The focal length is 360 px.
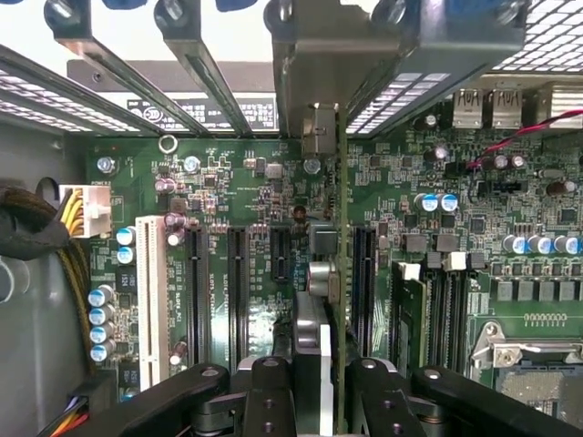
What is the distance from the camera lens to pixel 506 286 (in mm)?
174

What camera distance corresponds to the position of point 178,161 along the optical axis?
0.569ft

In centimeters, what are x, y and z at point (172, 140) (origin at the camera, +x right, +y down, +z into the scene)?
(-5.7, -4.0, 17.2)

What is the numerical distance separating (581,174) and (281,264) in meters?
0.156

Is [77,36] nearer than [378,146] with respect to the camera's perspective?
Yes

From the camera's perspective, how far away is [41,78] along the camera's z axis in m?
0.089

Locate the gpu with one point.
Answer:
(340, 264)

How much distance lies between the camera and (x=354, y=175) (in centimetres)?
17.6

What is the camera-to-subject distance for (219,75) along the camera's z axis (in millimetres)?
88

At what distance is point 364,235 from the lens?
0.552 ft

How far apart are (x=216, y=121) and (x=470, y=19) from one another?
3.89 inches

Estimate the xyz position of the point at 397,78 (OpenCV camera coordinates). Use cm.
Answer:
(2.5, -3.4, 8.4)

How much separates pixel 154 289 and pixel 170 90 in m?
0.100

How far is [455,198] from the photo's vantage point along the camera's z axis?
0.168 metres

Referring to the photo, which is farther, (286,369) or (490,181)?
(490,181)

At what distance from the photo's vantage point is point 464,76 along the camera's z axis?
8.2 cm

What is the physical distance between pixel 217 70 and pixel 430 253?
4.80 inches

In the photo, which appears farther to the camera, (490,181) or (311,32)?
(490,181)
